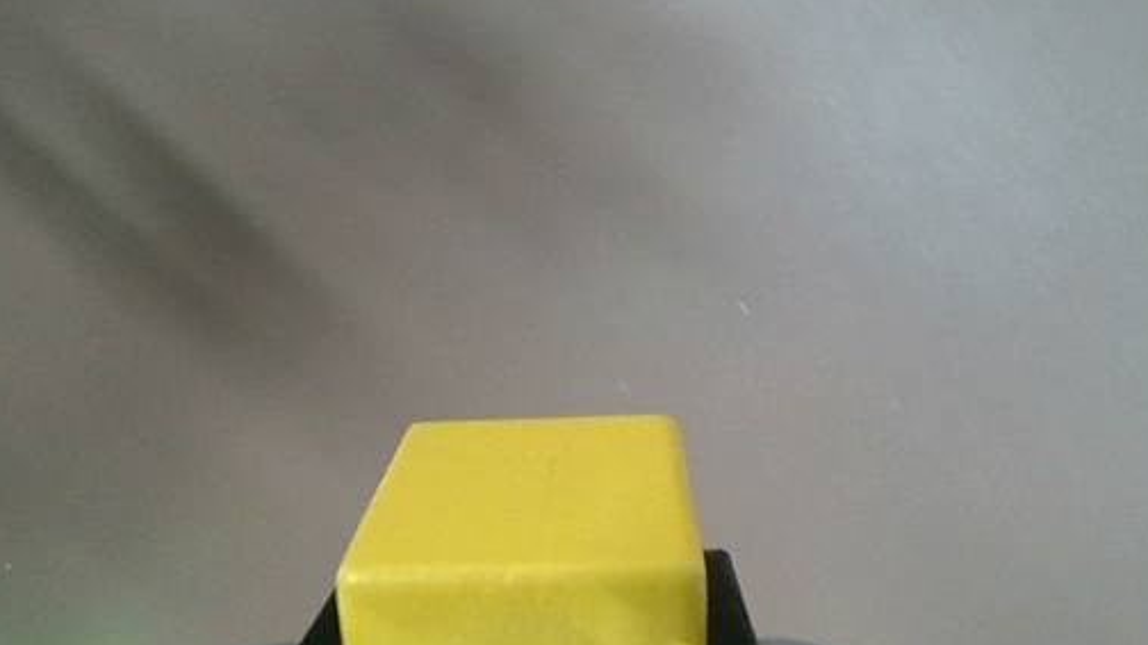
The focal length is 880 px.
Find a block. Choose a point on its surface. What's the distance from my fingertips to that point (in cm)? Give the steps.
Where the fingertips would meet: pixel (542, 593), depth ≈ 16.4 cm
Block: pixel (520, 582), depth ≈ 12.1 cm
Ahead = object depth - fingertip depth = 12.1 - 16.4 = -4.3 cm
Right of the fingertips ≈ 0.0 cm
Down from the fingertips ≈ -1.7 cm
Straight-line distance = sqrt(ahead^2 + right^2 + down^2) = sqrt((-4.3)^2 + 0.0^2 + (-1.7)^2) = 4.6 cm
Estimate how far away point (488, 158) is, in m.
0.431
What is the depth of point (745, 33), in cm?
39.9
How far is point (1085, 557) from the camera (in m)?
0.443
